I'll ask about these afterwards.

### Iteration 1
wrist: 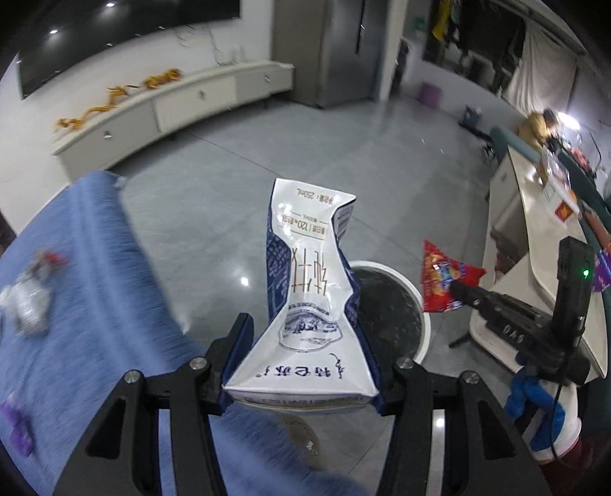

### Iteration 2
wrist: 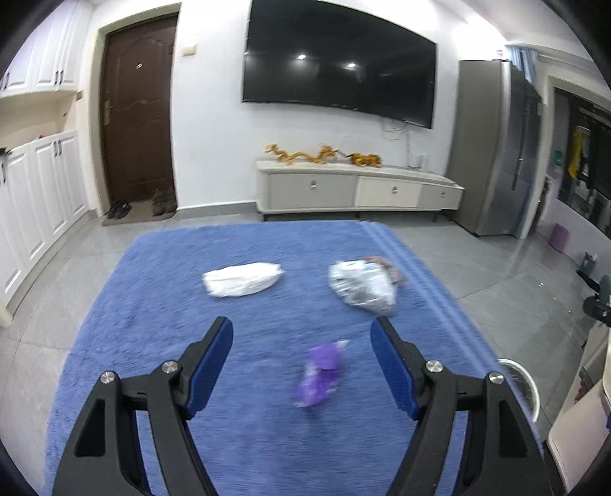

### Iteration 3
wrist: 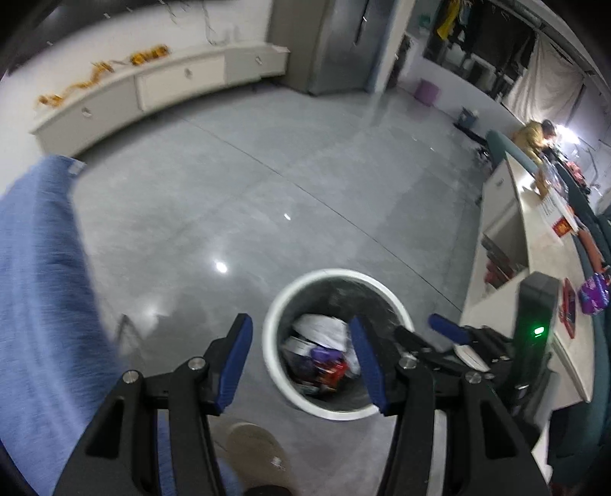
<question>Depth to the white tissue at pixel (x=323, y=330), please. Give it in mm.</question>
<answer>433</answer>
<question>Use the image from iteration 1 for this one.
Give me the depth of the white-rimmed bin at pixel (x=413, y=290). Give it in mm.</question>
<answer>431</answer>
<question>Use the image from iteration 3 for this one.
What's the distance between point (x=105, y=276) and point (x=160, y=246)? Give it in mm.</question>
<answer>224</answer>
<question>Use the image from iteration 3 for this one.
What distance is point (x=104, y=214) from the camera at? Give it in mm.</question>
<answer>672</answer>
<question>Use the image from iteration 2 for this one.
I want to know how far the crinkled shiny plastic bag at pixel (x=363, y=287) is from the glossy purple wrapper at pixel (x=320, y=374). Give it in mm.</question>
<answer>137</answer>
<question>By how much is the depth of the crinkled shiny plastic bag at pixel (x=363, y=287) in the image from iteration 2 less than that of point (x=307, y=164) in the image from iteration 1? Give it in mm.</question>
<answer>827</answer>
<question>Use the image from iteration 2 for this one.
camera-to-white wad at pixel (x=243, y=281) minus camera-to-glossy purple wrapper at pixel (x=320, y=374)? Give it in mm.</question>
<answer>113</answer>
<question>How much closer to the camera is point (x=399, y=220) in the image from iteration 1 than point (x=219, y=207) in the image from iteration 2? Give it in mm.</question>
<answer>678</answer>
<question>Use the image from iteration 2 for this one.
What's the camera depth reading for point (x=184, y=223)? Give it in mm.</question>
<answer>1553</answer>
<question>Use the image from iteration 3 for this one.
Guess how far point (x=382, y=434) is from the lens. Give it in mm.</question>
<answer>462</answer>
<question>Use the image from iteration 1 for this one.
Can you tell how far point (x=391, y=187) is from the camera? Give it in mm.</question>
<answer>1085</answer>
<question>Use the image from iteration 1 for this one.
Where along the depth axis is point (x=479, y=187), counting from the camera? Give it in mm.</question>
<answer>1263</answer>
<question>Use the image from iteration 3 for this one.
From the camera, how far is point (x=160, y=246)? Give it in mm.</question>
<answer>650</answer>
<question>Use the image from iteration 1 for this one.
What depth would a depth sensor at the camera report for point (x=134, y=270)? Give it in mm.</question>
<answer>191</answer>
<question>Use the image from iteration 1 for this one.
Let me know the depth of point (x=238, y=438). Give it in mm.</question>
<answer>118</answer>
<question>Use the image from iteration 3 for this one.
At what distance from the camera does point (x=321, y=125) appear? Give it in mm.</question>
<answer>1262</answer>
